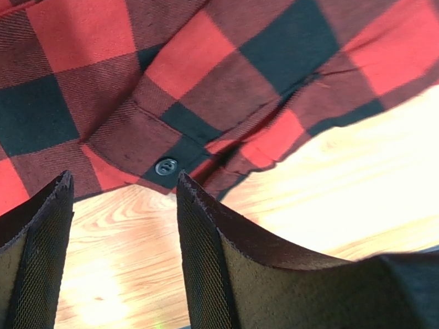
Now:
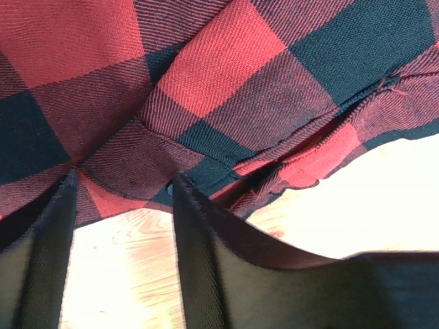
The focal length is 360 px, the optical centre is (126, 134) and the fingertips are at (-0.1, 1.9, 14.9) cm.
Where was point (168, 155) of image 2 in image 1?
[154, 130]
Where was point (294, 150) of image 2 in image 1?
[251, 131]
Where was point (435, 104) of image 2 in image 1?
[352, 96]
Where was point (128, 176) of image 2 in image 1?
[123, 150]
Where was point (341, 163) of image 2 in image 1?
[291, 147]
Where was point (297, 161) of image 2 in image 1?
[254, 140]
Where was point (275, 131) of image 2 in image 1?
[233, 112]
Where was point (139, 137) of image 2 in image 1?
[132, 112]
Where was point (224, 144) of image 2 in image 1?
[196, 123]
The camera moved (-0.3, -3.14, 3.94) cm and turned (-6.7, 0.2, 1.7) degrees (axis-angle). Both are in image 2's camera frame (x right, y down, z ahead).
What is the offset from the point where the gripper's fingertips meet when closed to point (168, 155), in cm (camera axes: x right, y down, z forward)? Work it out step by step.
Match in image 1: (154, 130)
Lens distortion: small
With the camera's turn undone = (154, 130) rotated by (6.7, -0.2, -1.7) degrees = (152, 87)
Parallax in y = 87 - 155 = -68 px
Pixels from centre = 87 - 134 = -47 px
Depth = (focal length * move down - pixels from centre * move ahead) / parallax = (360 * (-3.14) - (-47) * 3.94) / (-68) = (-1130.4 - (-185.18)) / (-68) = -945.22 / (-68) = 13.9 cm
Right of the camera = (x - centre x) * depth / focal length = (168 - 126) * 13.9 / 360 = 1.6 cm
Down from the camera = (y - centre y) * depth / focal length = (155 - 134) * 13.9 / 360 = 0.8 cm
From the fingertips = (right, down, depth) - fingertips = (1.6, 0.8, 13.9) - (-0.1, 1.9, 14.9) = (1.7, -1.1, -1.0) cm
Would closing now pinch that exact spot? maybe
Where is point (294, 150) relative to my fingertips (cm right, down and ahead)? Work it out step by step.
Match in image 1: (251, 131)
Lens distortion: small
With the camera's turn undone = (251, 131) rotated by (6.7, -0.2, -1.7) degrees = (250, 85)
Parallax in y = 85 - 150 = -65 px
Pixels from centre = 85 - 134 = -49 px
Depth = (focal length * move down - pixels from centre * move ahead) / parallax = (360 * (-3.14) - (-49) * 3.94) / (-65) = (-1130.4 - (-193.06)) / (-65) = -937.34 / (-65) = 14.4 cm
Right of the camera = (x - centre x) * depth / focal length = (294 - 126) * 14.4 / 360 = 6.7 cm
Down from the camera = (y - centre y) * depth / focal length = (150 - 134) * 14.4 / 360 = 0.6 cm
From the fingertips = (right, down, depth) - fingertips = (6.7, 0.6, 14.4) - (-0.1, 1.9, 14.9) = (6.8, -1.3, -0.5) cm
Would closing now pinch that exact spot? no
